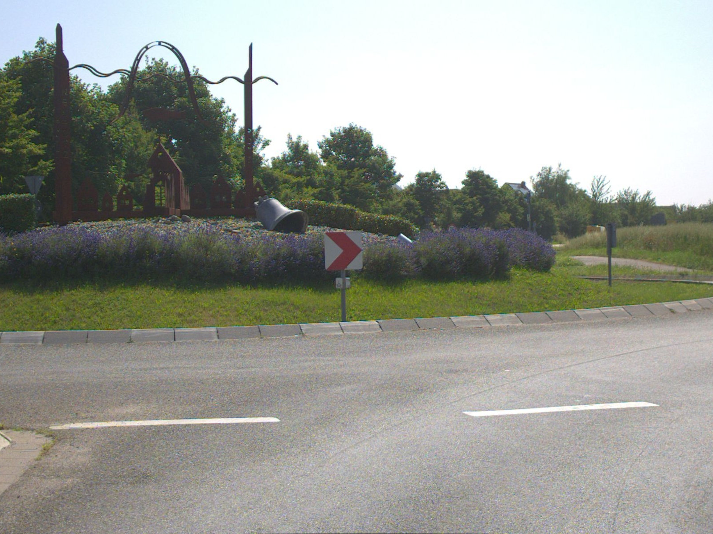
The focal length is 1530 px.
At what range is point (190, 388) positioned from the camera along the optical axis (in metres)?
13.2

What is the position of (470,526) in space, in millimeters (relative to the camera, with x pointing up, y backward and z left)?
(-1300, -7686, -573)

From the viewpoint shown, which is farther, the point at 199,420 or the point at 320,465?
the point at 199,420

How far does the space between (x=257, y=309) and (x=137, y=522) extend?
1304cm

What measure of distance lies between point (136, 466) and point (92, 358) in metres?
6.61

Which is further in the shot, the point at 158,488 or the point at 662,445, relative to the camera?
the point at 662,445

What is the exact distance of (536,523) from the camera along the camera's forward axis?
25.0ft

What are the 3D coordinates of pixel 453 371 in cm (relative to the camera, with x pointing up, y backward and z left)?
(-97, -1423, -90)

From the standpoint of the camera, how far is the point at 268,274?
2243 cm

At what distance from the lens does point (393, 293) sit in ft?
73.2

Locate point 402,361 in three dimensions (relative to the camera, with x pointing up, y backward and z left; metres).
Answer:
(-0.93, -15.12, -0.45)

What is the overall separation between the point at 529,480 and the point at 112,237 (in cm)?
1432

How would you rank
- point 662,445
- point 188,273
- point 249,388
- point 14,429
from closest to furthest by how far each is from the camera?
point 662,445
point 14,429
point 249,388
point 188,273

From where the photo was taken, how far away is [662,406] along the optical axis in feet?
39.4

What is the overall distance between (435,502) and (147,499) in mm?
1562

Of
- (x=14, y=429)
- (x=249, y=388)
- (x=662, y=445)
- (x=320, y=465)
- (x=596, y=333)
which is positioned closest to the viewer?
(x=320, y=465)

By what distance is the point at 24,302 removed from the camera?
21.2 meters

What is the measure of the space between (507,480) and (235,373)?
5.85 m

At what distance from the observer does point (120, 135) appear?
60609 millimetres

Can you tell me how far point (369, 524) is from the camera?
25.1ft

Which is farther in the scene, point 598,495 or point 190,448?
point 190,448

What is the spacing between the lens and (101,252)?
875 inches

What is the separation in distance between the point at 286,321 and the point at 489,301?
4.84 meters
